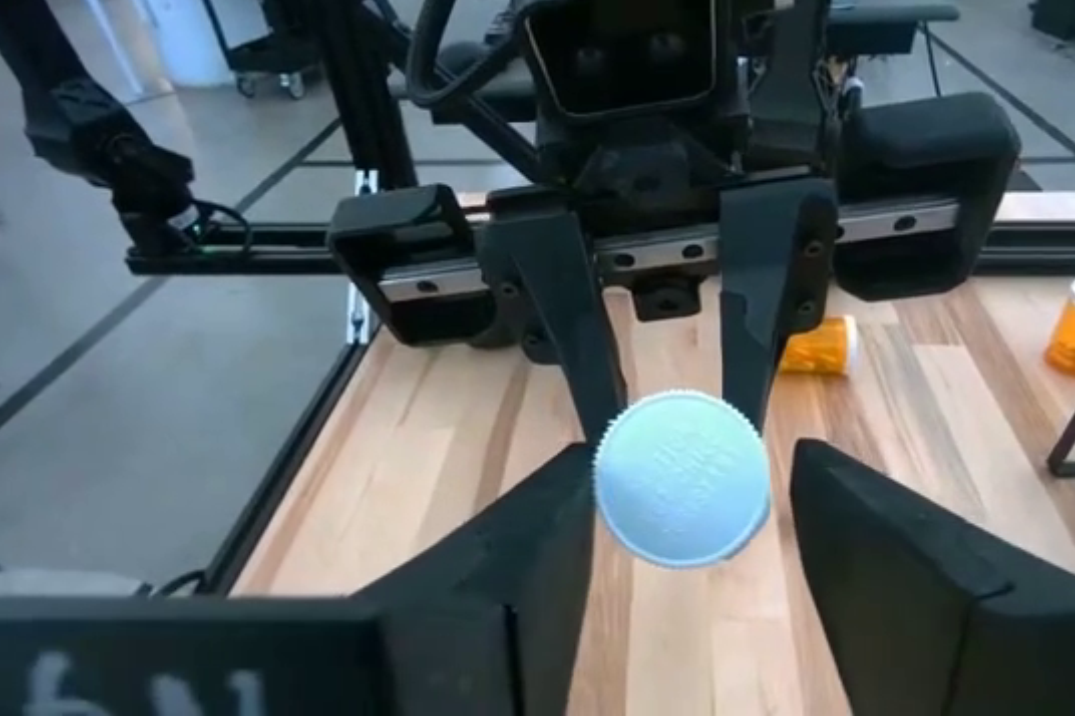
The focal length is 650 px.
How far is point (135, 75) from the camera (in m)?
3.475
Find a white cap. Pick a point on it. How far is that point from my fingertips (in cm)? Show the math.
Where the fingertips would meet: at (697, 469), depth ~ 10.9 cm
White cap: at (676, 476), depth ~ 9.6 cm
Forward = object depth - fingertip depth = 9.6 - 10.9 = -1.3 cm
Right of the fingertips ~ -0.4 cm
Down from the fingertips ~ -0.1 cm
Straight-line distance = sqrt(forward**2 + right**2 + down**2) = sqrt((-1.3)**2 + (-0.4)**2 + (-0.1)**2) = 1.4 cm
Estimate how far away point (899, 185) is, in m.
0.179
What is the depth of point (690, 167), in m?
0.181
